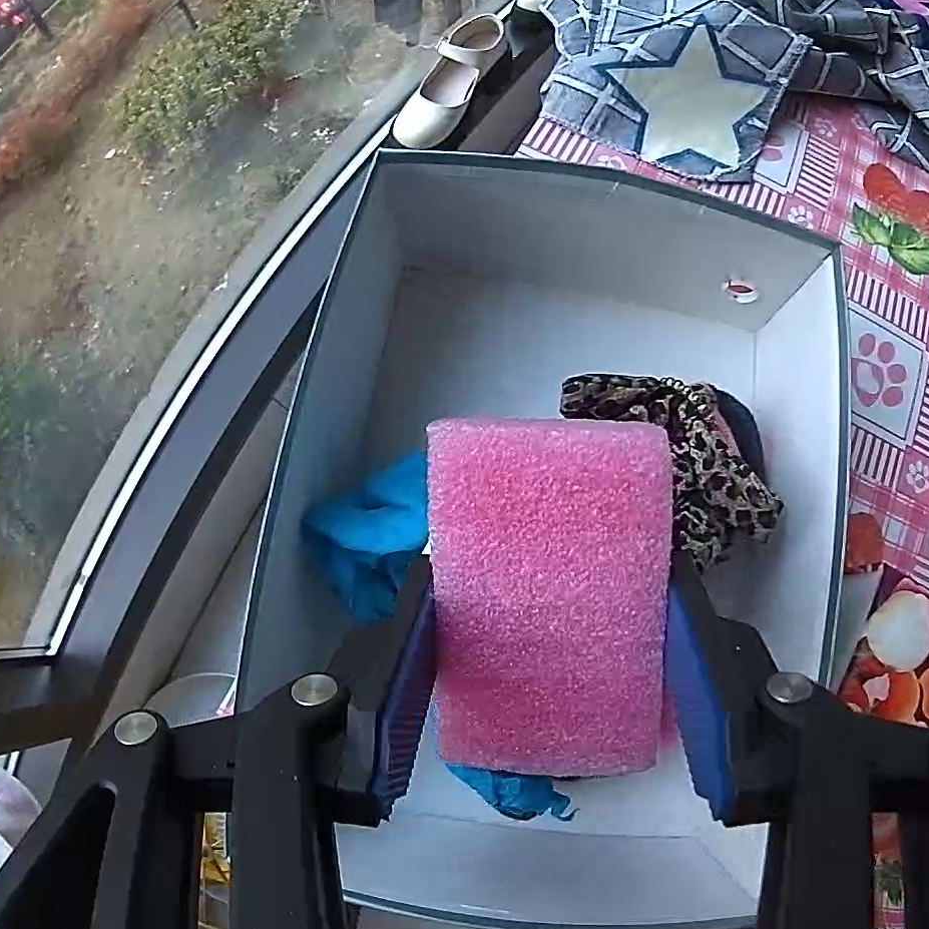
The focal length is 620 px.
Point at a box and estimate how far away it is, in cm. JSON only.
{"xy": [483, 278], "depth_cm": 31.9}
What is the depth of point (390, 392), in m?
0.300
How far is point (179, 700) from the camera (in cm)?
69.2
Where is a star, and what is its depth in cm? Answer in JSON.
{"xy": [689, 101], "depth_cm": 35.0}
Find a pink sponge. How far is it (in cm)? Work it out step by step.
Location: (550, 518)
Opposite edges: (434, 597), (664, 597)
Span in the image = 664 - 434 = 230 px
True span ≈ 4.1 cm
Depth = focal length * true span / span in the image = 620 * 4.1 / 230 = 11.1 cm
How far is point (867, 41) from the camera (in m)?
0.340
